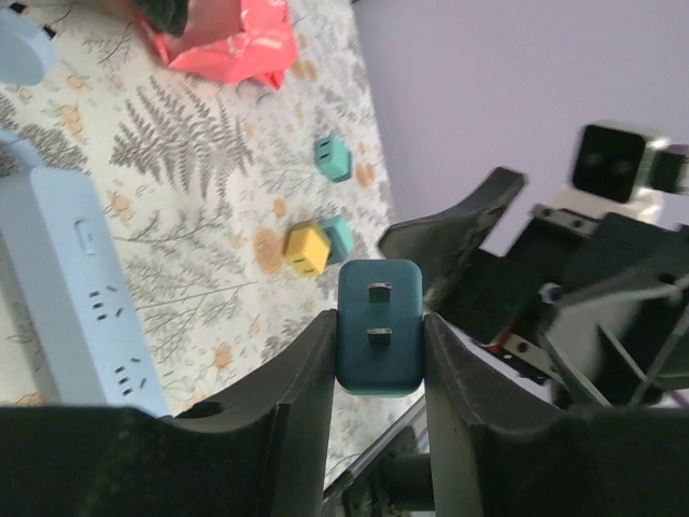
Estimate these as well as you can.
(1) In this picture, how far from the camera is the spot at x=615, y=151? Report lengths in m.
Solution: About 0.252m from the camera.
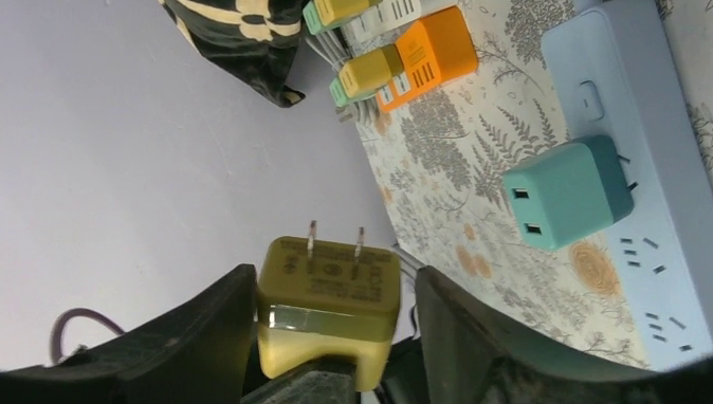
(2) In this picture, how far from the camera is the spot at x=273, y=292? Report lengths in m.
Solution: About 0.128m from the camera.
